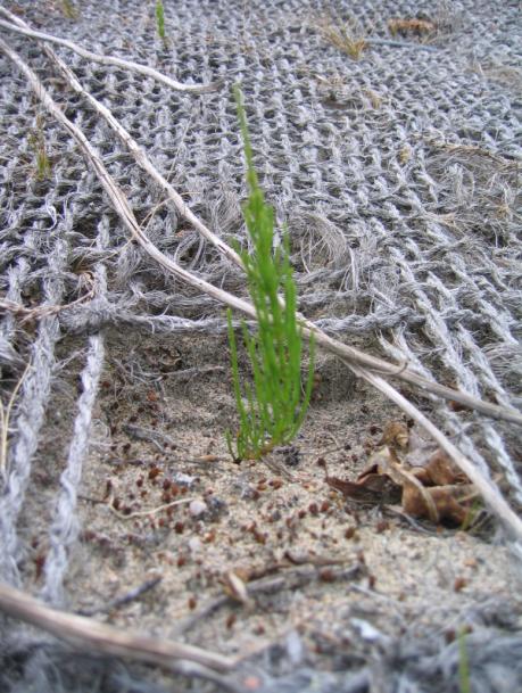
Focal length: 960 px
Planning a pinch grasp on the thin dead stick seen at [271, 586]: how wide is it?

0.5 cm.

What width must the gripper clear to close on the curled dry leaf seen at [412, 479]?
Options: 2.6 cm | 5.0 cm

2.6 cm

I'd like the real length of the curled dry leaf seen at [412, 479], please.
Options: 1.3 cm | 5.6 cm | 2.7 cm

5.6 cm

